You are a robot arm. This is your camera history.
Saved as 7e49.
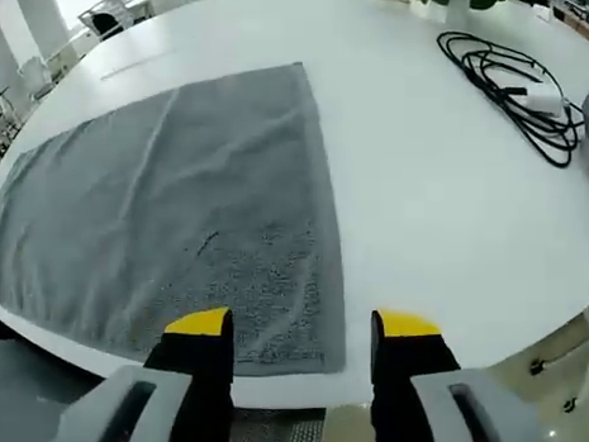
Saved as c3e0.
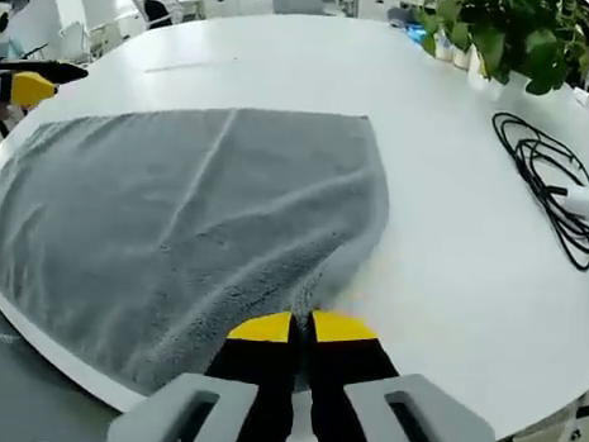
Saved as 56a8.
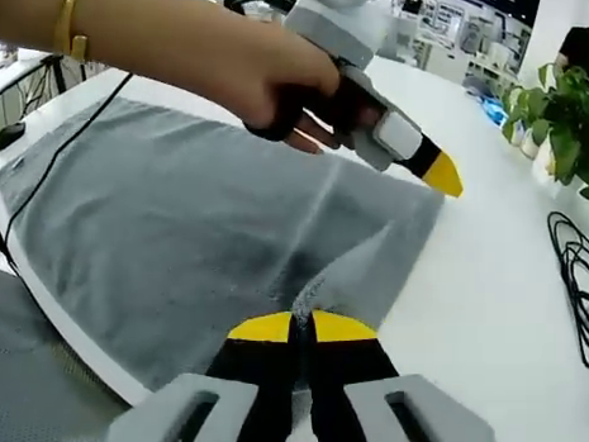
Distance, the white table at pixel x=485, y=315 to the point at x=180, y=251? Approx. 31.5 cm
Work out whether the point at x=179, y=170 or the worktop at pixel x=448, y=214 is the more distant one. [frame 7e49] The point at x=179, y=170
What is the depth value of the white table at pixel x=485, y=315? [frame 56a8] Approx. 21.6 cm
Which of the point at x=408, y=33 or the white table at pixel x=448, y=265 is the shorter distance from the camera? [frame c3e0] The white table at pixel x=448, y=265
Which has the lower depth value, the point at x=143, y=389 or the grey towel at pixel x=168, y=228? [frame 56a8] The point at x=143, y=389
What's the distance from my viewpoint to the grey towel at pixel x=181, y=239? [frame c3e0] Approx. 21.7 cm
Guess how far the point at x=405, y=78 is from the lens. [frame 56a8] Approx. 69.8 cm
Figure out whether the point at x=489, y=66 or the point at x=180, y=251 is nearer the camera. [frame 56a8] The point at x=180, y=251
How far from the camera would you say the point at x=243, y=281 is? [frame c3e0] Approx. 19.5 cm
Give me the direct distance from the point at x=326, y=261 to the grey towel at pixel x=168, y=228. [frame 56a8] Approx. 15.9 cm
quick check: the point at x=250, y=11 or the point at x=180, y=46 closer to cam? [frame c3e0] The point at x=180, y=46
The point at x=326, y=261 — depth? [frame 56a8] Approx. 24.9 cm
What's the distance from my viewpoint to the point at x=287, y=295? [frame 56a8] Approx. 22.2 cm
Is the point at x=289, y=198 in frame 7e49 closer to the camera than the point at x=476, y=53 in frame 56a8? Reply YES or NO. YES
